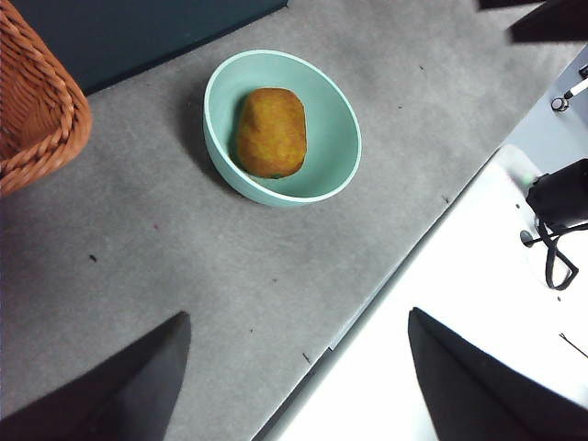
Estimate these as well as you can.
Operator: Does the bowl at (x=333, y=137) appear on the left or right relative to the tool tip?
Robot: right
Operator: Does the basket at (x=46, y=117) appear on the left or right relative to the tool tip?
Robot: left
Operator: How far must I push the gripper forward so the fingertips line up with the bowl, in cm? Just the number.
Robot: 23.6
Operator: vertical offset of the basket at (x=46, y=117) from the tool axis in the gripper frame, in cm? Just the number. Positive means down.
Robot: -4.4
